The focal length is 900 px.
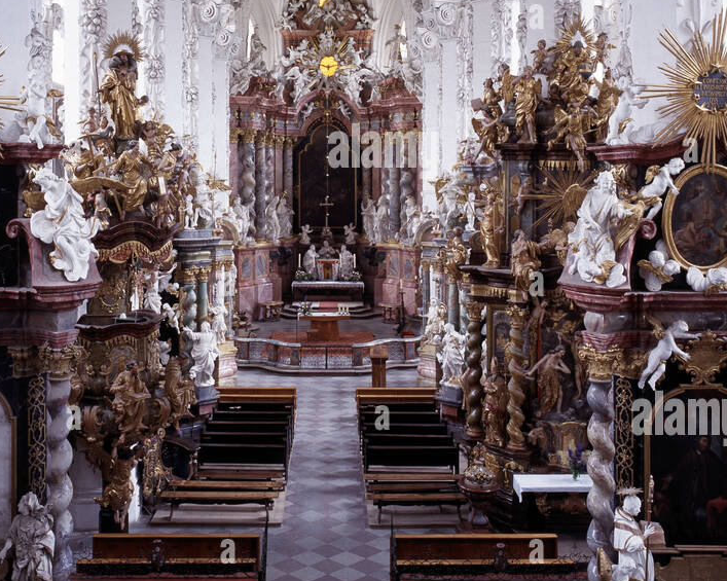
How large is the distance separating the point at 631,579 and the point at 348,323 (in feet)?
87.3

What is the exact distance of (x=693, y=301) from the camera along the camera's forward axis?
8494 millimetres

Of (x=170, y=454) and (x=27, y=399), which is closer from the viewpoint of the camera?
(x=27, y=399)

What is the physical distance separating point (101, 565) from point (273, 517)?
452cm

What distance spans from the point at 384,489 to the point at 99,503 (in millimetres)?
4082

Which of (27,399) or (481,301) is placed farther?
(481,301)

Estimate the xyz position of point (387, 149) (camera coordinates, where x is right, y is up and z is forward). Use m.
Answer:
(1.01, 6.00, 37.79)

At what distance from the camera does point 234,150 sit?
1466 inches

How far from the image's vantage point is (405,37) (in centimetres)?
3875

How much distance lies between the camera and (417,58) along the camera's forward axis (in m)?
35.3

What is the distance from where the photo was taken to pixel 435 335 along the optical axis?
78.1 ft

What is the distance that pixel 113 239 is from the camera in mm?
13406

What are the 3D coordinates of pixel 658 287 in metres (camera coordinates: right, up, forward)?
(2.80, 0.04, 8.49)

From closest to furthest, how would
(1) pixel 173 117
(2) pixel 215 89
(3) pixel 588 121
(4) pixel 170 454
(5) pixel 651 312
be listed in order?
(5) pixel 651 312
(3) pixel 588 121
(4) pixel 170 454
(1) pixel 173 117
(2) pixel 215 89

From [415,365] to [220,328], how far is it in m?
5.78

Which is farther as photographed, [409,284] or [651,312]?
[409,284]

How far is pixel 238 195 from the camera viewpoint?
120ft

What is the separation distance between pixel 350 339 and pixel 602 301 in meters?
20.0

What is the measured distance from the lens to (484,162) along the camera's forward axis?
62.4 ft

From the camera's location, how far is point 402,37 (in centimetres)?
3939

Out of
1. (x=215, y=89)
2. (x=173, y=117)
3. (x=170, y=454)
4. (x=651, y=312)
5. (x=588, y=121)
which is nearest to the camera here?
(x=651, y=312)

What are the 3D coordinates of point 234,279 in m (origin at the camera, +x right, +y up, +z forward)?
(-4.47, 0.43, 31.57)

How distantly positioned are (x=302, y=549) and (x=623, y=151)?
23.1 ft
